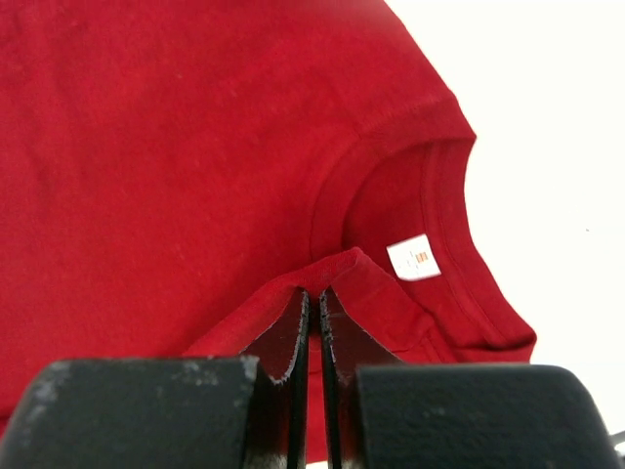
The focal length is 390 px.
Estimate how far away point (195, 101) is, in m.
0.22
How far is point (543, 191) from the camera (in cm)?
22.3
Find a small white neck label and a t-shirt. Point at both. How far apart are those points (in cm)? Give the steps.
Small white neck label: at (413, 261), depth ≈ 23.7 cm
T-shirt: at (213, 156), depth ≈ 23.0 cm
Difference across the image ≈ 13.7 cm
Depth difference = 23.7 - 23.0 = 0.7 cm
Total distance = sqrt(difference across the image^2 + depth difference^2) = sqrt(13.7^2 + 0.7^2) = 13.7 cm
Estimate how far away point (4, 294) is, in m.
0.26
